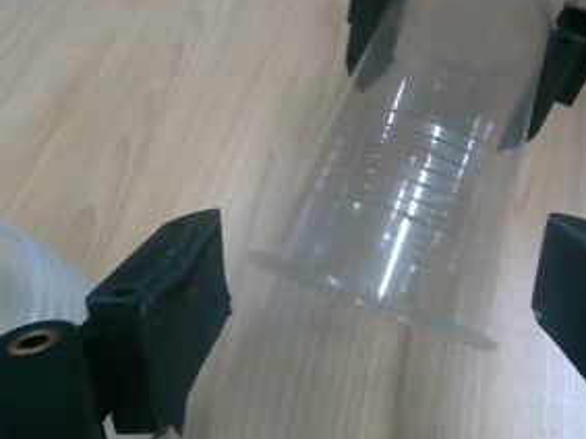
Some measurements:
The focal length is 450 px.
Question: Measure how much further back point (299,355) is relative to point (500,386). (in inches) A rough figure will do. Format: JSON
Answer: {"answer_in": 1}

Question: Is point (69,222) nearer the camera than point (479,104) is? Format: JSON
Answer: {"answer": false}

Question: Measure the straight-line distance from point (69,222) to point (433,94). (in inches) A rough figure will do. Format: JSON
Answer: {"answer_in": 9}

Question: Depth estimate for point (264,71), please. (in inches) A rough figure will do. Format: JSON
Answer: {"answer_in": 11}

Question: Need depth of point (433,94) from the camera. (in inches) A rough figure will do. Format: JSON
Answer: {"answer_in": 4}

